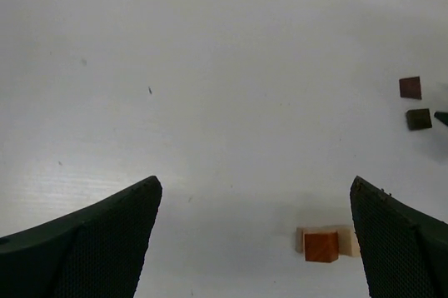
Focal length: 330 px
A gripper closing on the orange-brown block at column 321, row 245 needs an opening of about 38 mm.
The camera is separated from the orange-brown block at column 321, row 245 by 353 mm.
